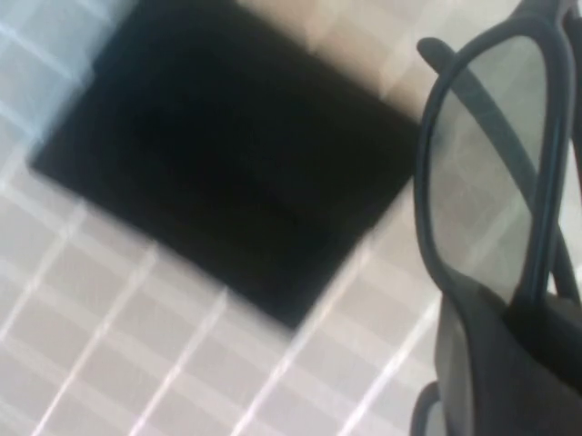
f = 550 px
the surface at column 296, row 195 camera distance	25.8 centimeters.
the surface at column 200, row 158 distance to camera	27.1 centimeters.
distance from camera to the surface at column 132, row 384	30.8 centimeters.
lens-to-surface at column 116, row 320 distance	30.6 centimeters.
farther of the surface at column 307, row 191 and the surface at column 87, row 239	The surface at column 87, row 239.
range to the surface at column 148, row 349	30.5 centimeters.
